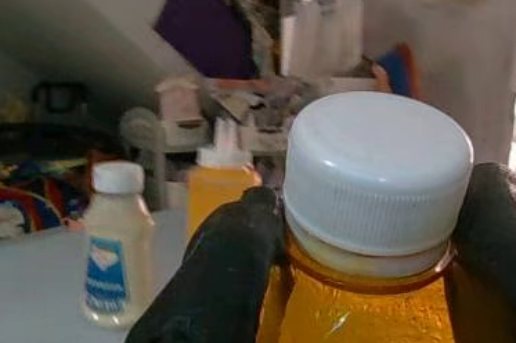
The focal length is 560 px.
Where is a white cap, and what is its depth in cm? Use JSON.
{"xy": [379, 162], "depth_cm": 7.4}
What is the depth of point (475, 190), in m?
0.08
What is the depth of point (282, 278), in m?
0.08
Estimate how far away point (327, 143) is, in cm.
7.6
